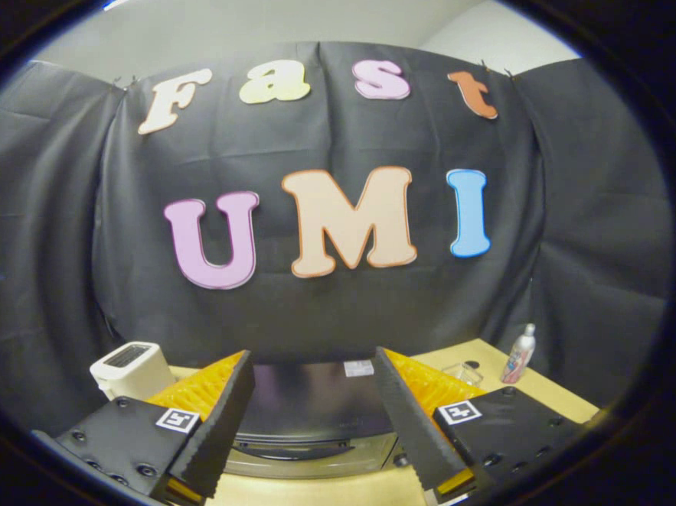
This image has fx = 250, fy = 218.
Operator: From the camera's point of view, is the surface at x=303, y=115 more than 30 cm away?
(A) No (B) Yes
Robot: B
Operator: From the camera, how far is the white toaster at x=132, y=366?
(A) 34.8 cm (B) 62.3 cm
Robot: A
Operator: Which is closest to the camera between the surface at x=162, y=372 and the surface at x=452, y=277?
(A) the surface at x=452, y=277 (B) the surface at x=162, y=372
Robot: B
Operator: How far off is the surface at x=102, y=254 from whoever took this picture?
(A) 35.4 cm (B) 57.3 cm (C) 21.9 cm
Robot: B
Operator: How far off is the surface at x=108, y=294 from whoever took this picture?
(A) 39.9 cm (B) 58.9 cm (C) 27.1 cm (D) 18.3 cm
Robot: B
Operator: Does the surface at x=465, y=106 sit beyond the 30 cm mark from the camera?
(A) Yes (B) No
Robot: A
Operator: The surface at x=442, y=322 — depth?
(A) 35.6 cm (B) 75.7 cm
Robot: B
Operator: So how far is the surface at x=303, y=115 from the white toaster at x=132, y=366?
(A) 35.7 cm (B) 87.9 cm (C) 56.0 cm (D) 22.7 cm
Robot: B
